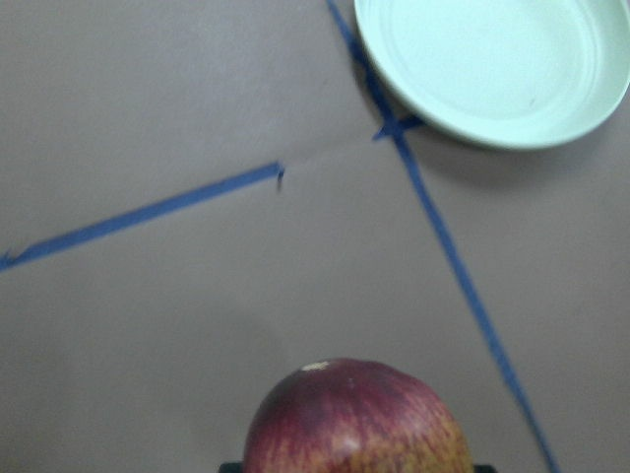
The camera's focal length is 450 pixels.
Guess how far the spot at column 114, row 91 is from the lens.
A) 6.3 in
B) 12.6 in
B
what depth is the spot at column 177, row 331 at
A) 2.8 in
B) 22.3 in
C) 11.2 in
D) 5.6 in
C
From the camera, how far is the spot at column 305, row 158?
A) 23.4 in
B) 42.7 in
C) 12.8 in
C
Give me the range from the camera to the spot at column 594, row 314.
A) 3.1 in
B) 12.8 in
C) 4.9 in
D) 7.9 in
B
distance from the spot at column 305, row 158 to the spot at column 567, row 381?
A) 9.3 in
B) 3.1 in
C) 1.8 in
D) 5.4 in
A
